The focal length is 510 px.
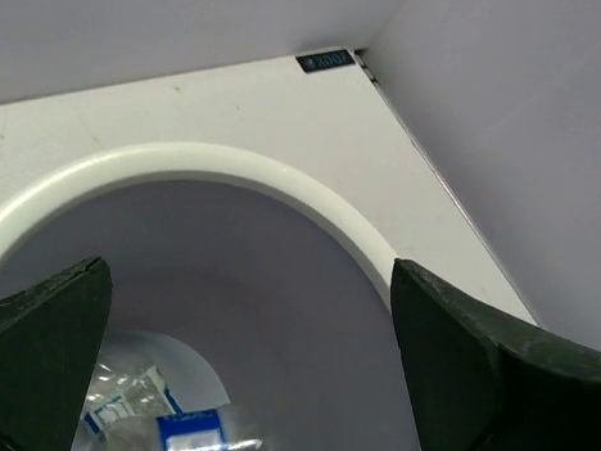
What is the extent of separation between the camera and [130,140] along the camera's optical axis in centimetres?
56.3

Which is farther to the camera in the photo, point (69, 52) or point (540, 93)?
point (540, 93)

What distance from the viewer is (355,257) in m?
0.295

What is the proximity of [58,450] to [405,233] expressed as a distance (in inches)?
24.00

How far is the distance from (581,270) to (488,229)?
0.137 meters

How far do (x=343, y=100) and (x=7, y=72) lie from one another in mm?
450

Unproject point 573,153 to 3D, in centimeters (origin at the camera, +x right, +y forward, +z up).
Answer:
(35.2, 67.1, 9.3)

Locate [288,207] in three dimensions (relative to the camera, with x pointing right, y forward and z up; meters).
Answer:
(-0.007, 0.290, 0.010)

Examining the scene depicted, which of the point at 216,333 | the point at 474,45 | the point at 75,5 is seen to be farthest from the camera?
the point at 474,45

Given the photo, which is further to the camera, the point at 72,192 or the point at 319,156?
the point at 319,156

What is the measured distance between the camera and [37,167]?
501mm

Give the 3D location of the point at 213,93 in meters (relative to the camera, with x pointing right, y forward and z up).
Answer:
(-0.113, 0.648, 0.173)

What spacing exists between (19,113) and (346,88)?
0.456 metres

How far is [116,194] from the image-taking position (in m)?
0.250

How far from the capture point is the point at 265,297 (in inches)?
14.08

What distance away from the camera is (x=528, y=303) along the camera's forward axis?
2.481ft

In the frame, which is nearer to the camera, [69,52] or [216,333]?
[216,333]

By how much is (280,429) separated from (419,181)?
459 mm

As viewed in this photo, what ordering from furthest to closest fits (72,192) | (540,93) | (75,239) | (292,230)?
(540,93) → (292,230) → (75,239) → (72,192)

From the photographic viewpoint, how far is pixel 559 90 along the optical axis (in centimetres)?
65.9

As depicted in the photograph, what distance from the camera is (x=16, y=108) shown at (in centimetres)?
51.6

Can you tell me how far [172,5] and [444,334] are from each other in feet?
1.707

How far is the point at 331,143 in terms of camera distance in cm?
70.2
